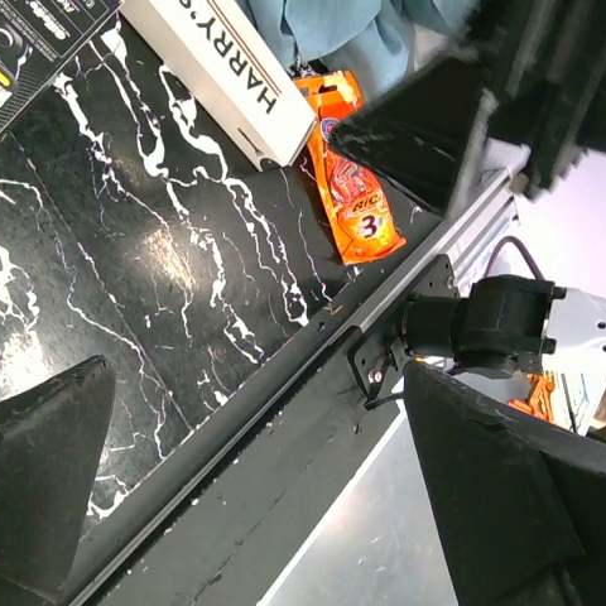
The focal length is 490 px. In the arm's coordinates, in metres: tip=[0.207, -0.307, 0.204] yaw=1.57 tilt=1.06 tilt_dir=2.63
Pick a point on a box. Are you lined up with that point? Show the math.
Box: at (206, 41)
Going straight down, the gripper lands at: (50, 337)
Offset right in the picture ~ 0.082 m
Offset up in the picture ~ 0.194 m
Picture right, in the arm's axes = (cos(yaw), sin(yaw)) = (cos(1.57), sin(1.57)) = (0.001, 1.000)
Picture up, in the arm's axes = (-sin(yaw), cos(yaw)) = (-1.000, 0.001)
Move = offset right * picture right + offset up * picture up = 0.082 * (0.001, 1.000) + 0.194 * (-1.000, 0.001) = (-0.194, 0.082) m
Target = tip + move = (0.207, -0.307) + (-0.194, 0.082) = (0.013, -0.225) m
Distance to move = sqrt((-0.194)**2 + 0.082**2) = 0.211 m
Lined up (within 0.02 m)? 0.211 >= 0.02, so no
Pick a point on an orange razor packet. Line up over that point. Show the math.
Orange razor packet: at (355, 201)
Going straight down, the gripper lands at: (50, 337)
Offset right in the picture ~ 0.253 m
Offset up in the picture ~ 0.116 m
Picture right, in the arm's axes = (cos(yaw), sin(yaw)) = (cos(1.57), sin(1.57)) = (0.001, 1.000)
Picture up, in the arm's axes = (-sin(yaw), cos(yaw)) = (-1.000, 0.001)
Move = offset right * picture right + offset up * picture up = 0.253 * (0.001, 1.000) + 0.116 * (-1.000, 0.001) = (-0.116, 0.253) m
Target = tip + move = (0.207, -0.307) + (-0.116, 0.253) = (0.091, -0.054) m
Distance to move = sqrt((-0.116)**2 + 0.253**2) = 0.278 m
Already lined up (within 0.02 m)? 0.278 >= 0.02, so no
